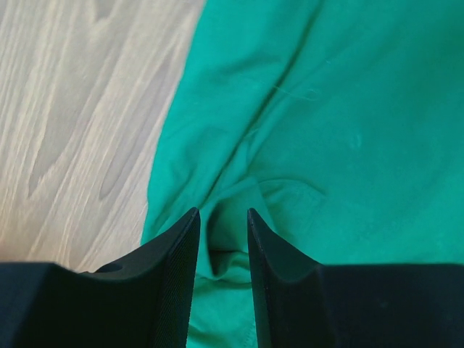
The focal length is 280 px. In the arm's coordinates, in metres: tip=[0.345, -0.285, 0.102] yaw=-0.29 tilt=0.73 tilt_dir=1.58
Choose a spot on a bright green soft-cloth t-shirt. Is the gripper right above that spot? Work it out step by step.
Bright green soft-cloth t-shirt: pixel (316, 114)
Where the gripper would land: (250, 184)
Gap right in the image ≈ 0.047 m
Gap up in the image ≈ 0.053 m
Image right, in the arm's axes = (cos(yaw), sin(yaw)) = (cos(-0.29), sin(-0.29)) = (0.958, -0.286)
Image up, in the arm's axes = (-sin(yaw), cos(yaw)) = (0.286, 0.958)
Move = gap right × image right + gap up × image up = 0.047 × (0.958, -0.286) + 0.053 × (0.286, 0.958) = (0.060, 0.037) m
Target = tip + move = (0.345, -0.285) + (0.060, 0.037) = (0.405, -0.248) m
Distance to move = √(0.060² + 0.037²) = 0.070 m
Lined up (within 0.02 m)? 0.070 ≥ 0.02, so no
